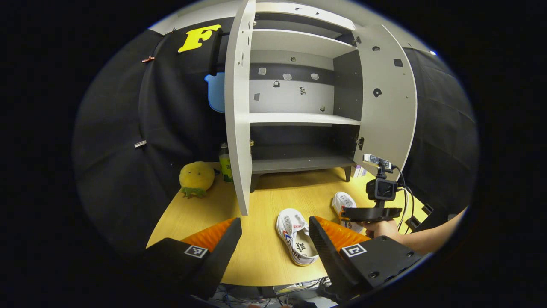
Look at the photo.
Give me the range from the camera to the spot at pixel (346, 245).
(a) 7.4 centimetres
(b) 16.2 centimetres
(a)
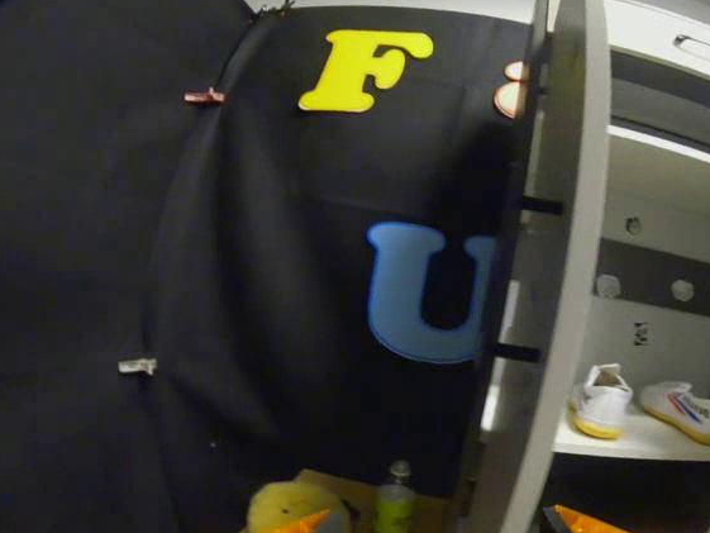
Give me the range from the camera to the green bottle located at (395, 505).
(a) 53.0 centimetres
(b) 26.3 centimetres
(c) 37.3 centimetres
(a)
